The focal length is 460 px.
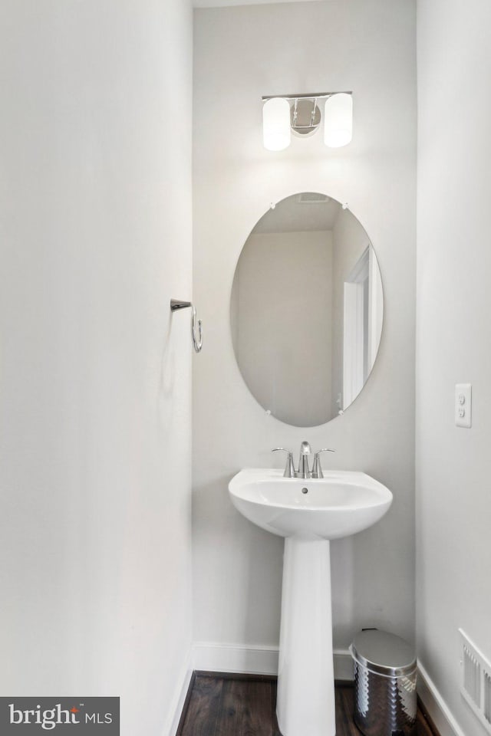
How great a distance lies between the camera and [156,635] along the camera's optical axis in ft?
4.05

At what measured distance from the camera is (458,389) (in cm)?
136

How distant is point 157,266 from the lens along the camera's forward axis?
130 centimetres

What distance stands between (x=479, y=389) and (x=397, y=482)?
652 millimetres

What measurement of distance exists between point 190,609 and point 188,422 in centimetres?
72

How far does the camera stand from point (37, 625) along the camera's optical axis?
641mm

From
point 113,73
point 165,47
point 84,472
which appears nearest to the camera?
point 84,472

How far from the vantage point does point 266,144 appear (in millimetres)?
1750

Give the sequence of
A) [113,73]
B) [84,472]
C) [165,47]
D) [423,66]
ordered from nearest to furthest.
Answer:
[84,472]
[113,73]
[165,47]
[423,66]

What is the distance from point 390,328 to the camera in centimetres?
178

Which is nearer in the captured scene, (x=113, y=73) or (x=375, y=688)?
(x=113, y=73)

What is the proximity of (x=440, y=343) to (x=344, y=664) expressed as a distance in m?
1.23

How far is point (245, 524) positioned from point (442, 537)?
0.71 m

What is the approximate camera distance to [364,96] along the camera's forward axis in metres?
1.79

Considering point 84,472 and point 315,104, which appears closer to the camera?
point 84,472

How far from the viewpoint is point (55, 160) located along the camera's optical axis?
0.69 m

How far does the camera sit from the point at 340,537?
1399 mm

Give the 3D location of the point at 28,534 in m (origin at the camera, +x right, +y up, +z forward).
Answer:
(-0.29, -0.22, 0.62)

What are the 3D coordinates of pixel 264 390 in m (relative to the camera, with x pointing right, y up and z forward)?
(0.07, -0.09, 1.82)

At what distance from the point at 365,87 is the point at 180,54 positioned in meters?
0.71

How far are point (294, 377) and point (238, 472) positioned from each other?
43 cm

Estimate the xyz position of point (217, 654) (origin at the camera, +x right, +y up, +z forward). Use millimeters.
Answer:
(-107, -1097, 1775)

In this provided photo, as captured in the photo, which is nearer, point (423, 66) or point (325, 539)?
point (325, 539)
